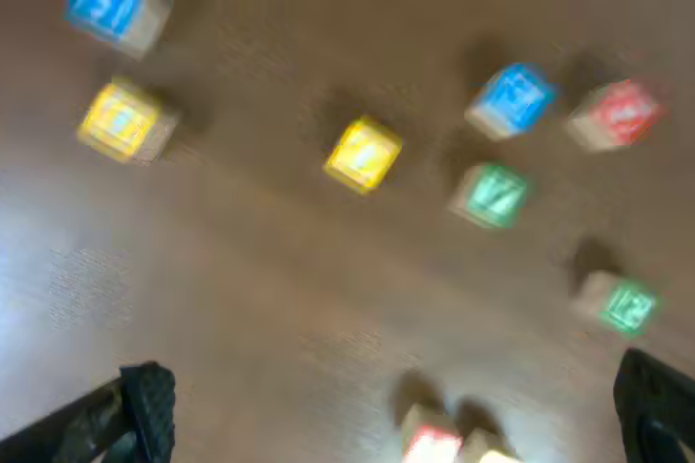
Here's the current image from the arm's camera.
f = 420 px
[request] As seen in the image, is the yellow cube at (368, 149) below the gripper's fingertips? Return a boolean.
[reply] False.
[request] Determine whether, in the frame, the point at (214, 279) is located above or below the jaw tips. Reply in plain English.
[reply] The point at (214, 279) appears above the jaw tips in the frame.
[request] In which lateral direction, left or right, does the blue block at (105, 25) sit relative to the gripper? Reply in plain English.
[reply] To line up with the blue block at (105, 25), the gripper must shift left.
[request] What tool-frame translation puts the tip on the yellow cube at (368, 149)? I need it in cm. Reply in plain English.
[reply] The TCP reaches the yellow cube at (368, 149) after a tool-frame translation of 0.8 centimeters left, 0.7 centimeters up and 17.5 centimeters forward.
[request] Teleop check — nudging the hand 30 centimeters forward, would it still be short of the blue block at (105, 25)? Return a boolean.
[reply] False
